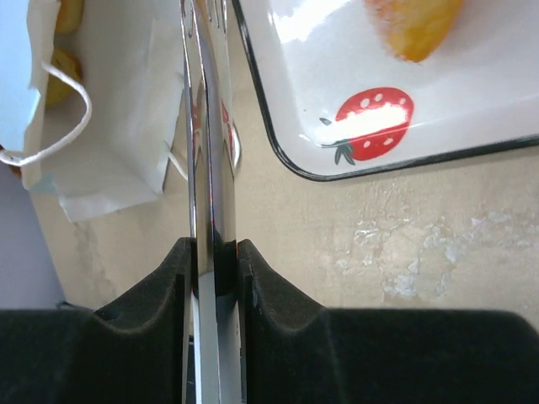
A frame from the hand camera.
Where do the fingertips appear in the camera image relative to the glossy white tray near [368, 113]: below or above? Below.
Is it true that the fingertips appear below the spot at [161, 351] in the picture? No.
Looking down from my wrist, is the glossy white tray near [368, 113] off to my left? No.
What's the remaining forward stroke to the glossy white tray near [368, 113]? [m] About 0.114 meters.
